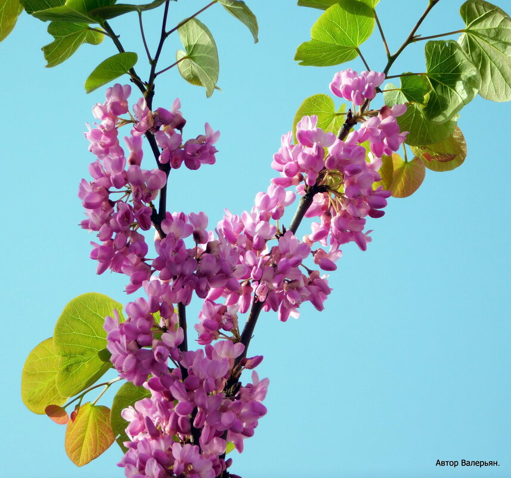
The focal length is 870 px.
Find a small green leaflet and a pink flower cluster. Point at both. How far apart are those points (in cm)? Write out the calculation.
Small green leaflet: pixel (82, 341), depth: about 45.1 cm
Pink flower cluster: pixel (130, 182), depth: about 37.5 cm
Difference across the image: about 8.5 cm
Depth difference = 45.1 - 37.5 = 7.6 cm
Distance = sqrt(difference across the image^2 + depth difference^2) = sqrt(8.5^2 + 7.6^2) = 11.4 cm
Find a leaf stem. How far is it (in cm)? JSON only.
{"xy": [437, 36], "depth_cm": 44.9}
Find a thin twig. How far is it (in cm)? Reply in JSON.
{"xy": [381, 34], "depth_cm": 44.7}
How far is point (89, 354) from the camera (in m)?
0.45
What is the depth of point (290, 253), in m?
0.39
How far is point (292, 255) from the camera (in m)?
0.39
